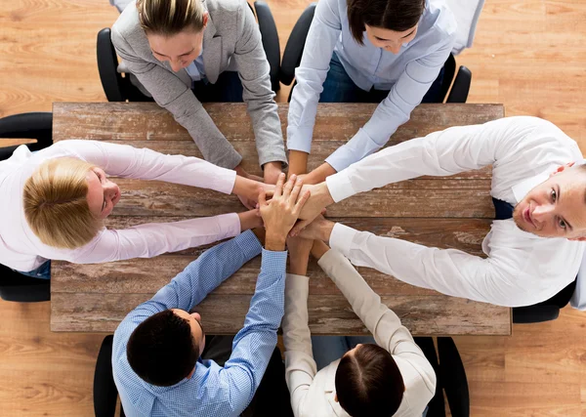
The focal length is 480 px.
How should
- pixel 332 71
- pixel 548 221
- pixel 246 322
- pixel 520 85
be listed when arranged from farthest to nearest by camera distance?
pixel 520 85
pixel 332 71
pixel 246 322
pixel 548 221

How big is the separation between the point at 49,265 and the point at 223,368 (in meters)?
0.86

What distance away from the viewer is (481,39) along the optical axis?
8.84ft

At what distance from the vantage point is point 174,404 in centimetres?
160

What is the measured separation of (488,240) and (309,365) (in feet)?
2.66

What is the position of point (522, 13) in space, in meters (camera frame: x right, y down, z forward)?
(1.30, -1.11, 2.70)

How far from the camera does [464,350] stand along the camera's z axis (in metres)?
2.49

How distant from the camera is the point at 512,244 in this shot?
1.60 metres

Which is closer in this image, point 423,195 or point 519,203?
point 519,203

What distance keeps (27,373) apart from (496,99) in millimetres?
2962

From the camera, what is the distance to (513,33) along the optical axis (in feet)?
8.85

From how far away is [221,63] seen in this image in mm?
1906

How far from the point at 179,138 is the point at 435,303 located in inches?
46.2

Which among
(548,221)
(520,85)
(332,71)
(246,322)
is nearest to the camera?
(548,221)

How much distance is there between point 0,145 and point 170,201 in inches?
56.1

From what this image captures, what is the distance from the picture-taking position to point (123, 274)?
1.79 m

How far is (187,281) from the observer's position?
1.71 m

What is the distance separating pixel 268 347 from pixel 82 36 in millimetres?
2115

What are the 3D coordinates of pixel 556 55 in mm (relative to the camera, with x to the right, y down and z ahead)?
(1487, -866, 2691)

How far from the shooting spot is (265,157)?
72.3 inches

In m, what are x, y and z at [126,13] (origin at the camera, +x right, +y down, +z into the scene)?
(-0.57, -0.67, 1.64)

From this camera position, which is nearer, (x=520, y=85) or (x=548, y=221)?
(x=548, y=221)

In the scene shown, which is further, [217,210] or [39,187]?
[217,210]
